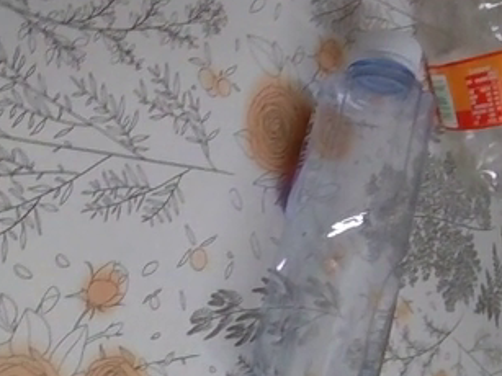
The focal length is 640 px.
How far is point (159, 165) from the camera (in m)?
0.26
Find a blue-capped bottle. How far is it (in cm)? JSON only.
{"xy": [332, 282], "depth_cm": 26.1}
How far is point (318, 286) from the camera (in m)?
0.26
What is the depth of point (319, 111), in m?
0.30
